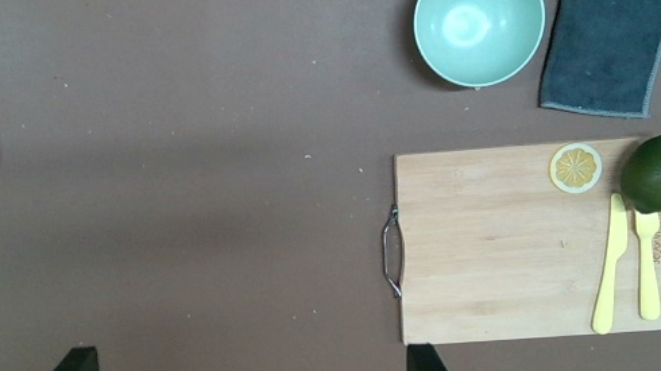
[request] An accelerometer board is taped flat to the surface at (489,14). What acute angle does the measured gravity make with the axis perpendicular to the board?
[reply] 16°.
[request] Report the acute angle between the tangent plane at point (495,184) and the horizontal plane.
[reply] 0°.
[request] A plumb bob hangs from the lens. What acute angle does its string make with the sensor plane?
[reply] 77°.
